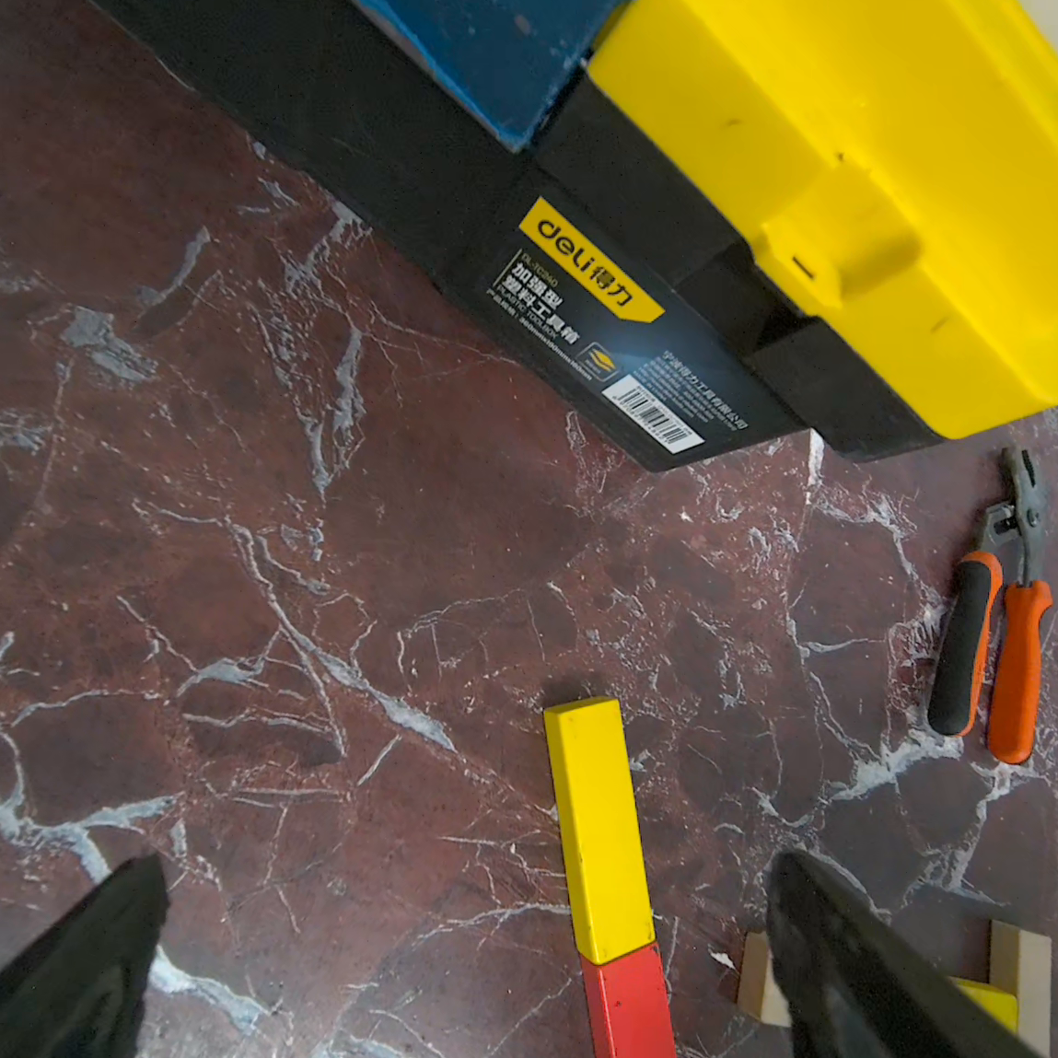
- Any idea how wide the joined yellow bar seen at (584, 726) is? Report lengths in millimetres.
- 32 millimetres.
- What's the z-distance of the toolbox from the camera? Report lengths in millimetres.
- 144 millimetres.
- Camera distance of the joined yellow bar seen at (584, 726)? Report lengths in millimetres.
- 251 millimetres.
